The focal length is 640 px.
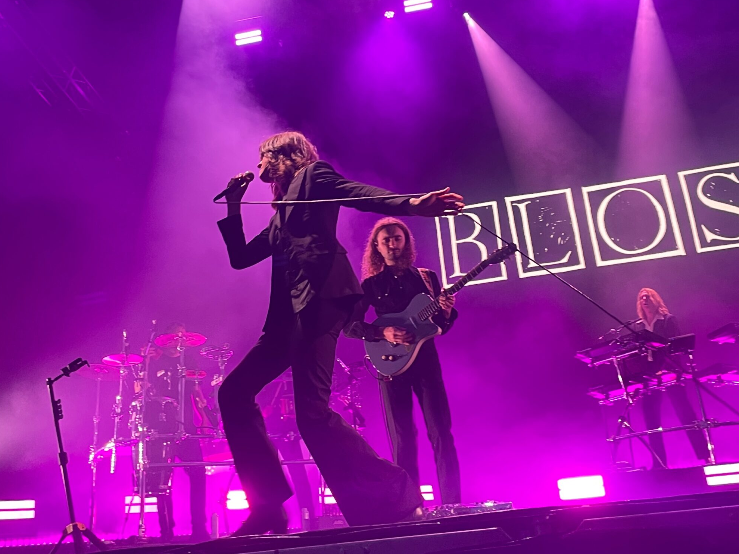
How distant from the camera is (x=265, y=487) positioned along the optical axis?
2.62 m

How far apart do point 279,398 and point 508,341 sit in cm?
324

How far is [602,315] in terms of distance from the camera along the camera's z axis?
8547 mm

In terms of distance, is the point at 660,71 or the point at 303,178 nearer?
the point at 303,178

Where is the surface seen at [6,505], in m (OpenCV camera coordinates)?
(-4.07, 2.57, 7.10)

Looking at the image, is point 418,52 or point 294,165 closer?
point 294,165

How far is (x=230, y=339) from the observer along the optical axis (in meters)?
9.21

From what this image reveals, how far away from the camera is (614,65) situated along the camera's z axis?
9442 millimetres

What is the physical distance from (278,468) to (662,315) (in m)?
6.00

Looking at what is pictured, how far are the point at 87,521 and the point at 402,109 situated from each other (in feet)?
23.2

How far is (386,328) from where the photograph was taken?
13.4 ft

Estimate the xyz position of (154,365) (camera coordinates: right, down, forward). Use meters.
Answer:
(-2.34, 0.96, 6.93)

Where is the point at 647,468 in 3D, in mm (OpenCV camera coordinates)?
(2725, 1881, 6361)

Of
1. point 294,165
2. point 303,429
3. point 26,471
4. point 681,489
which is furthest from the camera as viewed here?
point 26,471

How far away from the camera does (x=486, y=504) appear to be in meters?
3.40

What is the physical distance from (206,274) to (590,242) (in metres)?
5.40

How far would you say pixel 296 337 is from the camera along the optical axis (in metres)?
2.73

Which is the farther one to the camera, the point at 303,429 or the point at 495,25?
the point at 495,25

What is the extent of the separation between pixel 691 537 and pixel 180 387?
19.7 feet

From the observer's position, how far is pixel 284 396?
710 cm

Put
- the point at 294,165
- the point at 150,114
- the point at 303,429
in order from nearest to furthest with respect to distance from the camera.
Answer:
the point at 303,429
the point at 294,165
the point at 150,114

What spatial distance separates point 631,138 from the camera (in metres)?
9.10

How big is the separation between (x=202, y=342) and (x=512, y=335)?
4.15 metres
